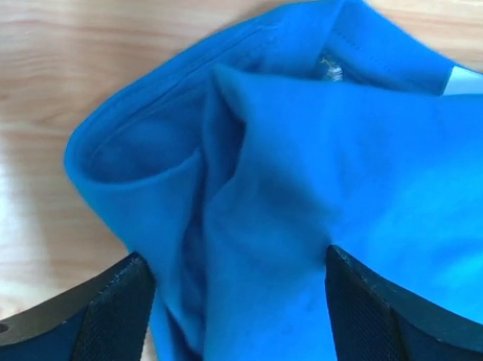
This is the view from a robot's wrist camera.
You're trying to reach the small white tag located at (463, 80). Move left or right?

Right

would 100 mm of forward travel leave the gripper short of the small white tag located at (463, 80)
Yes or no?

No

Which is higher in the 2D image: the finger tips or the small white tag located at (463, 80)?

The small white tag located at (463, 80)

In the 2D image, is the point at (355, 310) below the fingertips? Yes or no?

Yes

